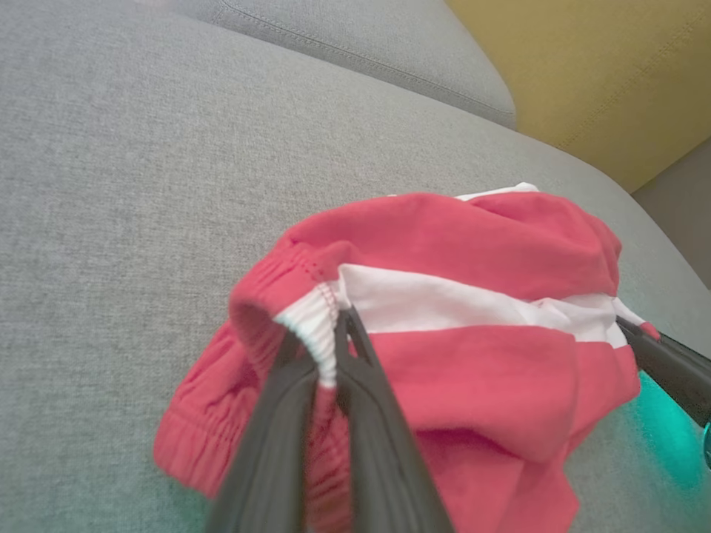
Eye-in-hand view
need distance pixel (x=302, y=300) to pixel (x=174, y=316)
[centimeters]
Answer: 6.6
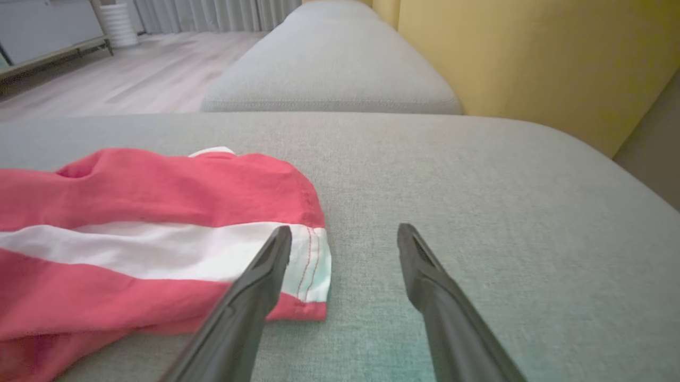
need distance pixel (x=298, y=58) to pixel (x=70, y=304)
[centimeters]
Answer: 64.4
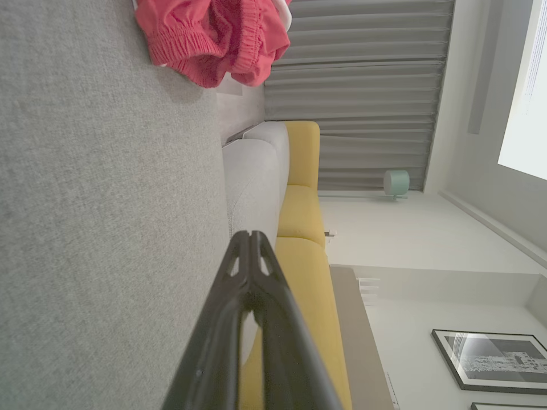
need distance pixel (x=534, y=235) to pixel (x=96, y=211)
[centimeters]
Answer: 318.0
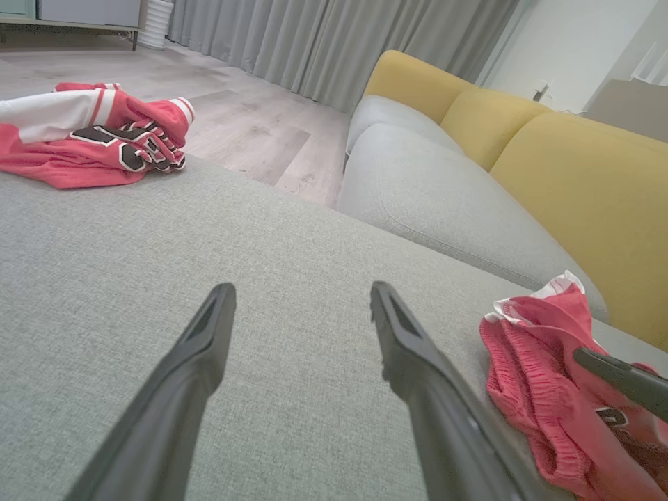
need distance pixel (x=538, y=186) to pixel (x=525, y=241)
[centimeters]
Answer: 58.4
